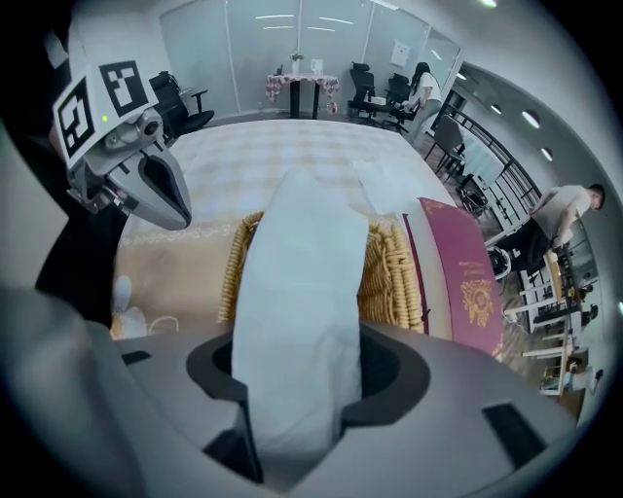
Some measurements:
How far from the camera would you say the tissue at column 302, row 293 is? No need to be exact.
82 mm
Is the point at column 348, row 302 at a shallower depth than the point at column 366, row 195? Reply YES or NO.
YES
Camera-wise, the point at column 216, row 154 or the point at column 249, row 115, which is closer?
the point at column 216, row 154
What distance separates the point at column 406, row 149 from the camera? No need to be exact.
370 mm
Give an estimate of the distance between the tissue at column 302, row 293 and the point at column 249, row 115. No need to be exact.
3032 mm
Give the depth of the point at column 396, row 214 relative to the camera. No need to be exact.
243 mm
Let me know the depth of the point at column 324, row 308. No need to be exact.
82 mm
